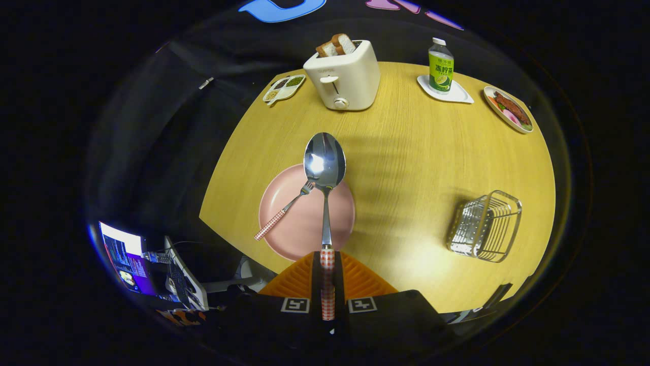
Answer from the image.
> Camera distance of pixel (407, 110)?
309mm.
> Where in the image can you see a wooden table?
(406, 162)
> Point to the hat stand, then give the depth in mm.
Not in view.
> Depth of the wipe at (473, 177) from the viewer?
No wipe in this image.
> From the camera's point of view, is the small divided dish or pixel (391, 282) farther away?
The small divided dish.
> Please tell me the depth of the white toaster as seen from the camera.
237mm.
